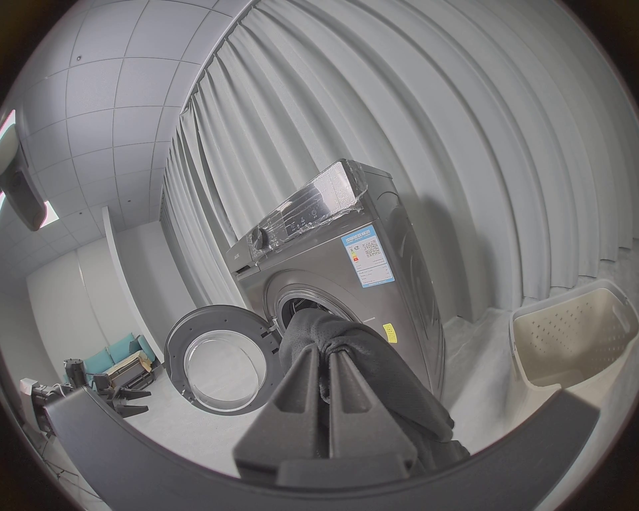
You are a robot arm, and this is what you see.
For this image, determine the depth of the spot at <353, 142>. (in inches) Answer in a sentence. From where the picture was taken, the spot at <353, 142> is about 29.4 inches away.
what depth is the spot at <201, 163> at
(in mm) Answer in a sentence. From the lens, the spot at <201, 163> is about 1365 millimetres away.
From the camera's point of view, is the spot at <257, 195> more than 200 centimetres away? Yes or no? no
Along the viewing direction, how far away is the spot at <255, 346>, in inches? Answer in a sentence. The range from the camera to the spot at <255, 346> is 22.4 inches.
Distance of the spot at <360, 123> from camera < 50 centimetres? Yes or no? no
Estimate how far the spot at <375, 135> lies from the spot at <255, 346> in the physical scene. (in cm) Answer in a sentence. The real-world distance between the spot at <255, 346> and the spot at <375, 135> is approximately 103.8 centimetres.
